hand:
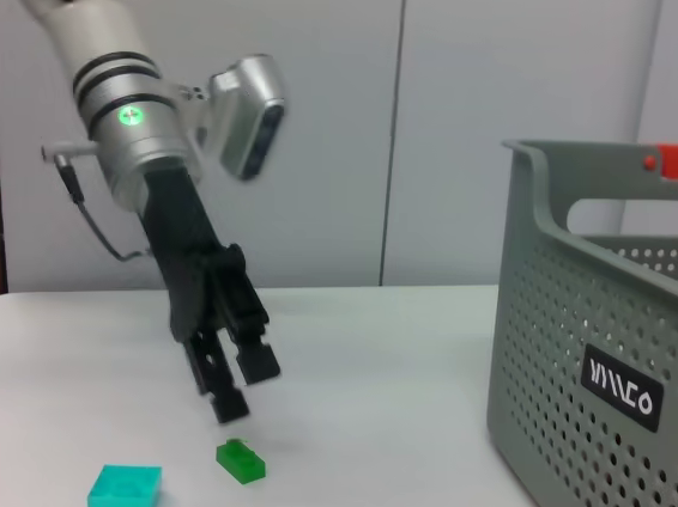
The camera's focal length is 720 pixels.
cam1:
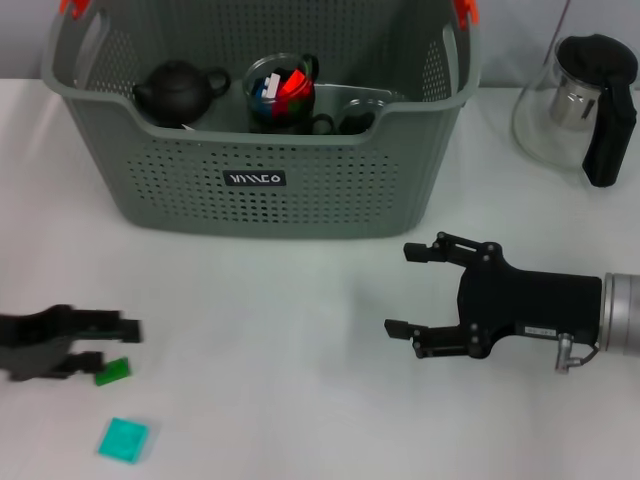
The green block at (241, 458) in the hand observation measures 2.0cm across.
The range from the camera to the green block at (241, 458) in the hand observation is 43.2cm.
